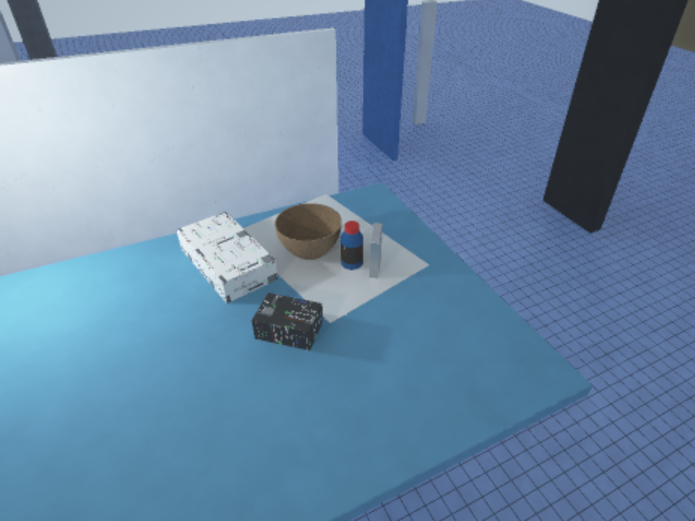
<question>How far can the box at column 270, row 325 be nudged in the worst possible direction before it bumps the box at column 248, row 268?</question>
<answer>7.1 cm</answer>
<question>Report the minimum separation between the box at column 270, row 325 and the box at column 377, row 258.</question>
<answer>15.4 cm</answer>
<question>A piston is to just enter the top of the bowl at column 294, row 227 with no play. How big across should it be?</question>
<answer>13.7 cm</answer>
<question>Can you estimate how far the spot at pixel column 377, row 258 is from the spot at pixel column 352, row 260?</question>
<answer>6.4 cm</answer>
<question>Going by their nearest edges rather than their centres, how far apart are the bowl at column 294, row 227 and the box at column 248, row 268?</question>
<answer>3.9 cm</answer>
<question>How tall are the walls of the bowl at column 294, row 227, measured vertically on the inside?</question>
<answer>7.3 cm</answer>
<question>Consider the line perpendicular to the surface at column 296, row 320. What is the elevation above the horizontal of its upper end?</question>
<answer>88 degrees</answer>
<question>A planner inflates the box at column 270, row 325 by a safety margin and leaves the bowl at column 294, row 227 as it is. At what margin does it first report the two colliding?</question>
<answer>13.2 cm</answer>
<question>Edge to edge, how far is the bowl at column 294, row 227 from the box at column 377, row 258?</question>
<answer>6.9 cm</answer>
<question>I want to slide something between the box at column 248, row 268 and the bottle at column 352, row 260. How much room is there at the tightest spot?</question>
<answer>13.7 cm</answer>
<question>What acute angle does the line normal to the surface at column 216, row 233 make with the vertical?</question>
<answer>0 degrees</answer>
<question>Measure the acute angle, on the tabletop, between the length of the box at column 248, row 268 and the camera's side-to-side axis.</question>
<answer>53 degrees</answer>
